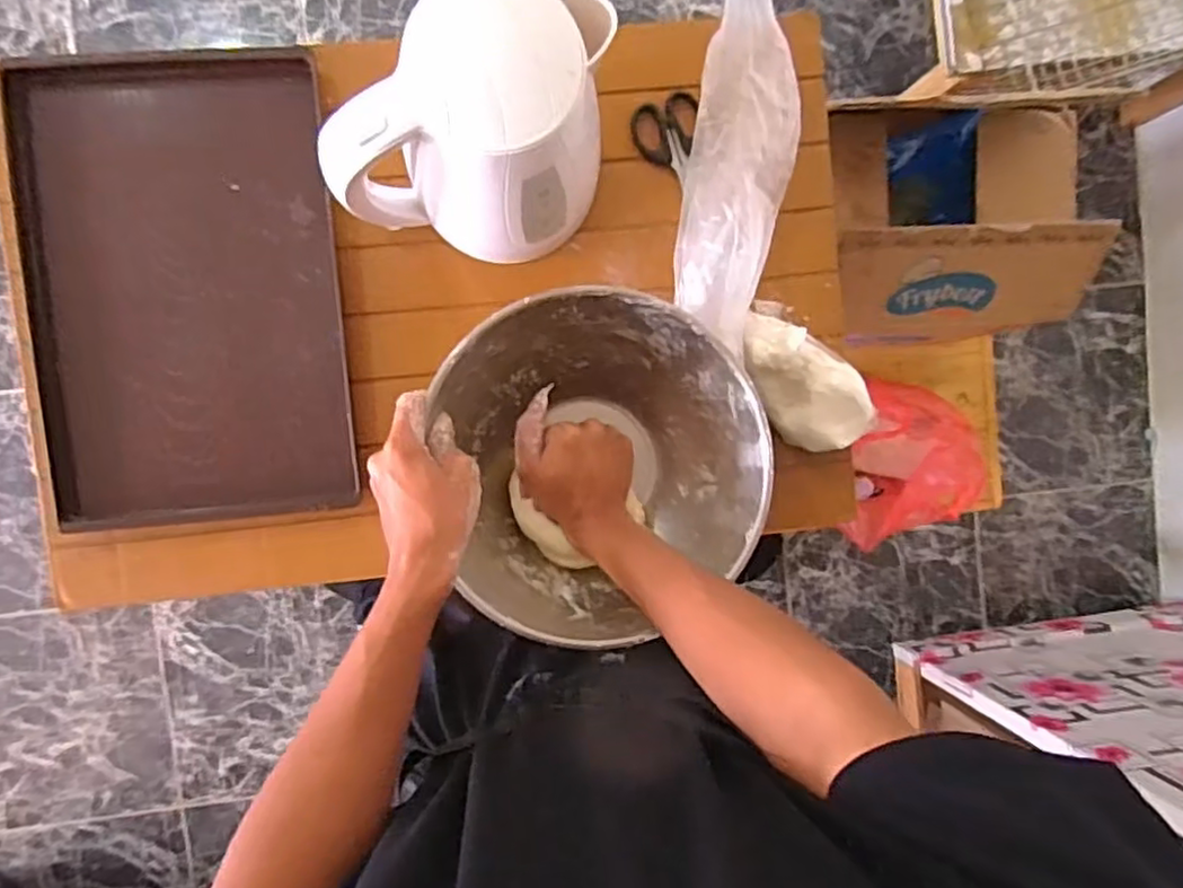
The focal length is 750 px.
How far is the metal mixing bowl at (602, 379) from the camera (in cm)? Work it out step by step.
Edge pixels: (600, 286), (600, 651)
True size ≈ 28.8 cm
Size in pixels = 651 − 286 = 365 px
Distance from the camera = focal length × true size ÷ size in pixels = 750 × 28.8 ÷ 365 = 59.2 cm
